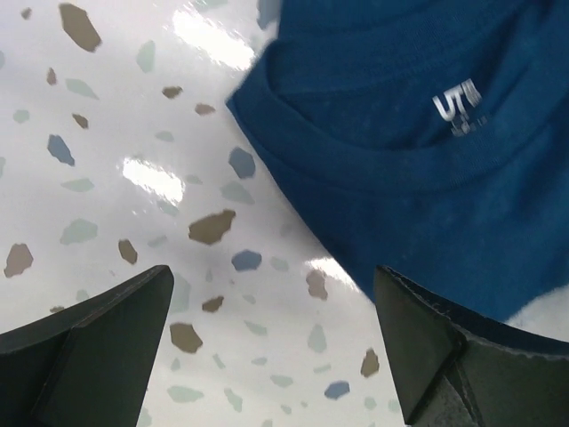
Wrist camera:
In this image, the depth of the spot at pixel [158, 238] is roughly 17.8 cm.
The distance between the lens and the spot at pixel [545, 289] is 19.1 cm.
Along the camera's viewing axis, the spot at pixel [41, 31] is 15.1 cm out.
